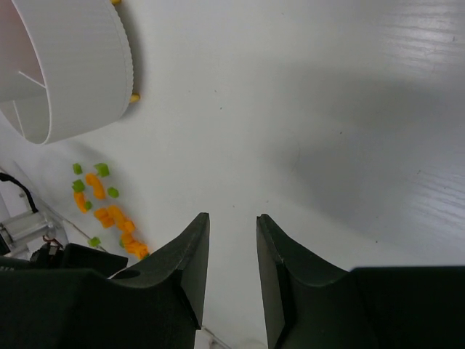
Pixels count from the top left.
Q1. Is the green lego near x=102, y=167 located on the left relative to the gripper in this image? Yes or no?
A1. Yes.

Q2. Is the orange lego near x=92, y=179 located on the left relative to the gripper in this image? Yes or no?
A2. Yes.

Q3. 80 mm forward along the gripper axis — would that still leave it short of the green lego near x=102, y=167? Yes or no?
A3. Yes.

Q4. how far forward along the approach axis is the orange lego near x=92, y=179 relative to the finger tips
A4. 20.2 cm.

